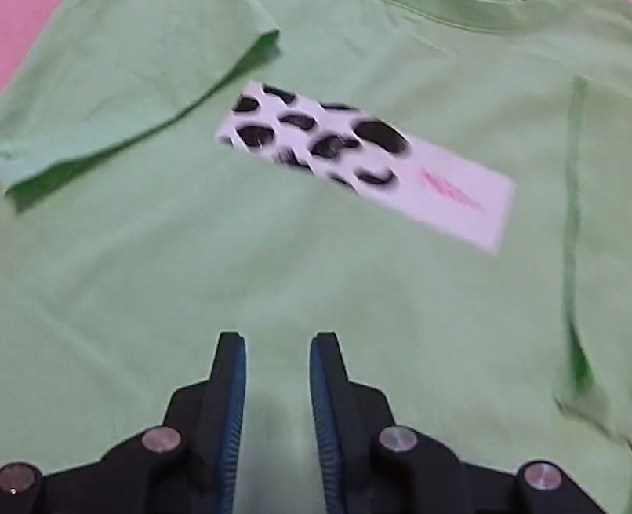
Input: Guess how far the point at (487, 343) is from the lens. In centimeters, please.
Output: about 18.7 cm
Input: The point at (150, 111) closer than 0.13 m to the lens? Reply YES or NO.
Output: NO
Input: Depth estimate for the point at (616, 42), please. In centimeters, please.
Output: about 22.1 cm
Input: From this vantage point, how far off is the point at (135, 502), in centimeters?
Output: about 6.3 cm
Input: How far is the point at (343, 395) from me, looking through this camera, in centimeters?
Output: about 9.7 cm
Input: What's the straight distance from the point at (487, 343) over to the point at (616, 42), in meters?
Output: about 0.195 m
